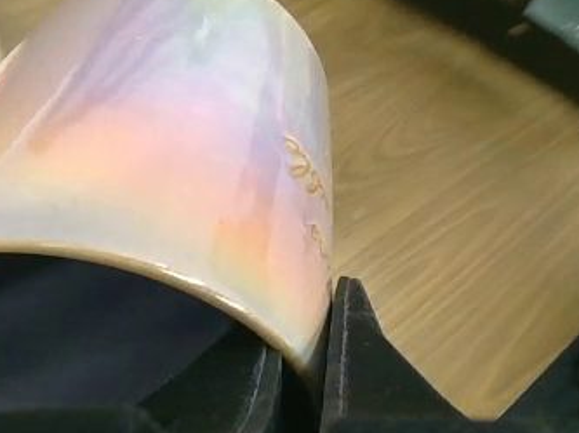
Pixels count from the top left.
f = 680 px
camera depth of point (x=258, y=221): 106 mm.
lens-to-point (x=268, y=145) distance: 119 mm.
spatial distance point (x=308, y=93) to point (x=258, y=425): 84 mm.
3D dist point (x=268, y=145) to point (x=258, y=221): 19 mm.
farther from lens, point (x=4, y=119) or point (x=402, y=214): Point (x=402, y=214).
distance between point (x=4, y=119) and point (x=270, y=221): 45 mm.
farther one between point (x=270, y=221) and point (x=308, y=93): Point (x=308, y=93).
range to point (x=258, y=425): 73 mm.
